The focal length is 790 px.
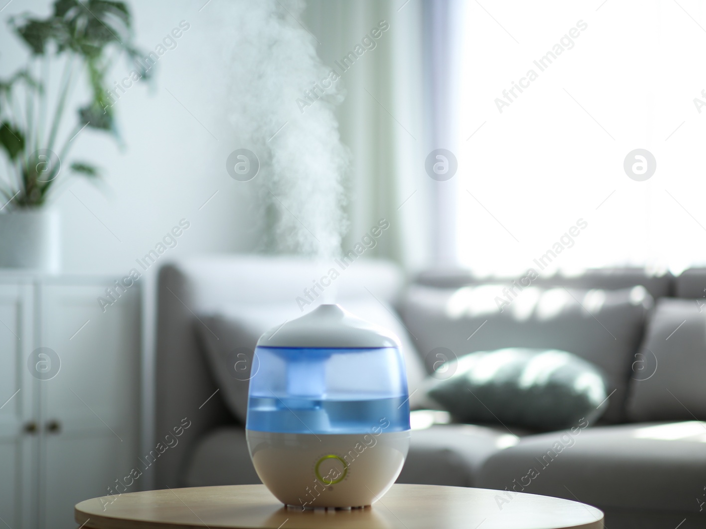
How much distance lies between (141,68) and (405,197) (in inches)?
49.8

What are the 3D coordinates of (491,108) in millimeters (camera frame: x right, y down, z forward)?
(517, -584, 2968)

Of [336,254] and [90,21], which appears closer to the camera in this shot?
[90,21]

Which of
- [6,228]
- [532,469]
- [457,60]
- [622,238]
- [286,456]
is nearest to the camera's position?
[286,456]

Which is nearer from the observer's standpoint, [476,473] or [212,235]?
[476,473]

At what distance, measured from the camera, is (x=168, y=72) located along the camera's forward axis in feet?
9.21

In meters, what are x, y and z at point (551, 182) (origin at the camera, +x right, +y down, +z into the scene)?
(0.70, -0.29, 2.78)

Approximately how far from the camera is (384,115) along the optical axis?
3252mm

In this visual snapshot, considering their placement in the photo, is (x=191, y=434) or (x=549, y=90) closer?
(x=191, y=434)

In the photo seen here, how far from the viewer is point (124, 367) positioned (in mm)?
2341

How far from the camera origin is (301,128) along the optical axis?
2.60 meters

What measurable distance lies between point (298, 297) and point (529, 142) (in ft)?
3.42

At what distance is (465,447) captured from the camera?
1.88 meters

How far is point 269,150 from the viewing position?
3041mm

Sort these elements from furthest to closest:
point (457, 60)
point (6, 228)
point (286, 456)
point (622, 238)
point (457, 60), point (622, 238), point (6, 228), point (286, 456)

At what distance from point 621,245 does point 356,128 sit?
1.17m

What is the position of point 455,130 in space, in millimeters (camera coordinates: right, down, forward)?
(401, -525, 3090)

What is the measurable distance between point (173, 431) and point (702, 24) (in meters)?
2.03

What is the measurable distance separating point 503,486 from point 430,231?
5.01 feet

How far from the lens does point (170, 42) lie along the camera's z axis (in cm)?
282

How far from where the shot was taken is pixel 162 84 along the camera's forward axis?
2.80 m

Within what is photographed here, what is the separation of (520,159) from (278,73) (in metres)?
0.93

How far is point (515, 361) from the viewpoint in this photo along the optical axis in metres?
2.19
